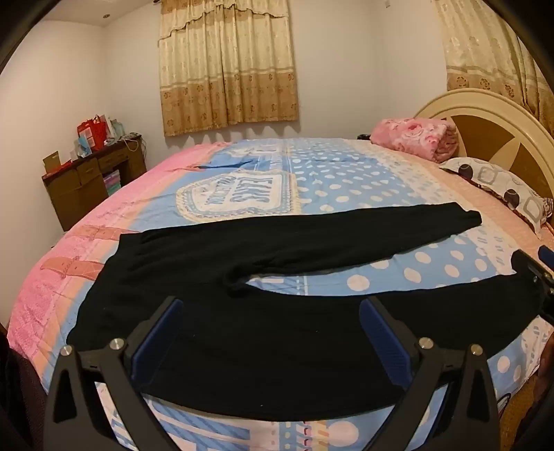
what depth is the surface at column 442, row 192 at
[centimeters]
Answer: ~51.5 centimeters
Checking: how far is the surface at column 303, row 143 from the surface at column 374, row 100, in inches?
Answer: ~60.4 inches
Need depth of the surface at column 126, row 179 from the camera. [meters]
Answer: ~1.875 meters
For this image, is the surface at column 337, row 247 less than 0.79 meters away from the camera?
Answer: yes
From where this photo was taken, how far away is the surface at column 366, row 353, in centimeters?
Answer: ~17.7 centimeters
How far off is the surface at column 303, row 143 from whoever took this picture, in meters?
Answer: ~1.148 meters
